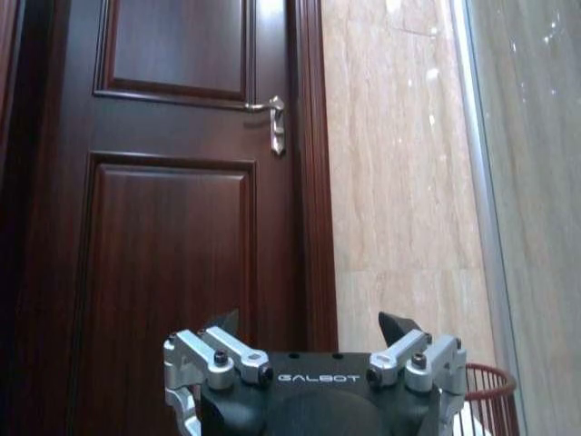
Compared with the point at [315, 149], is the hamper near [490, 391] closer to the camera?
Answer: yes
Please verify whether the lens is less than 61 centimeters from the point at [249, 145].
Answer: no
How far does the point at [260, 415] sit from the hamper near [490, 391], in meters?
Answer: 0.637
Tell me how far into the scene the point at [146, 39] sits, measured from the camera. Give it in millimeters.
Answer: 880
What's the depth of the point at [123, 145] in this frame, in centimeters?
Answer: 81.4
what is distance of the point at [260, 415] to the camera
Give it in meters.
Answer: 0.115
